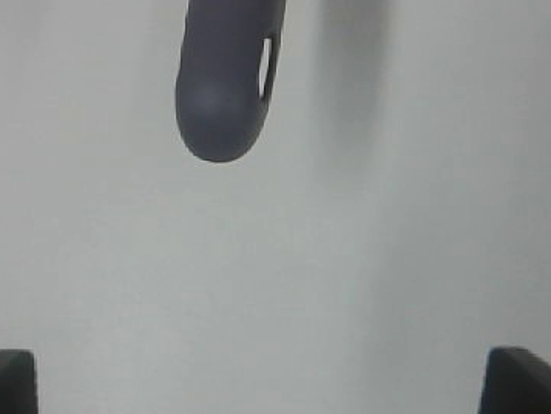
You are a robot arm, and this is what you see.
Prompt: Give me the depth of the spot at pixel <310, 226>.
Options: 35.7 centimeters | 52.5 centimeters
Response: 35.7 centimeters

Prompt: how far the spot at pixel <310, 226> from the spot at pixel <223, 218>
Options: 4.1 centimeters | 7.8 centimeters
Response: 4.1 centimeters

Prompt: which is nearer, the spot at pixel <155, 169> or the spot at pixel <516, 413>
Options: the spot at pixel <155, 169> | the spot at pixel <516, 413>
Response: the spot at pixel <516, 413>

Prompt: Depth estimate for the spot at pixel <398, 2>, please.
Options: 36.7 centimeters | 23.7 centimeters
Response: 36.7 centimeters

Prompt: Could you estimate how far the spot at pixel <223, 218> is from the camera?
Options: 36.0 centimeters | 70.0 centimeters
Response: 36.0 centimeters

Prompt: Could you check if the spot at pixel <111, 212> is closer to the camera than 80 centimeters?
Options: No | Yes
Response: Yes

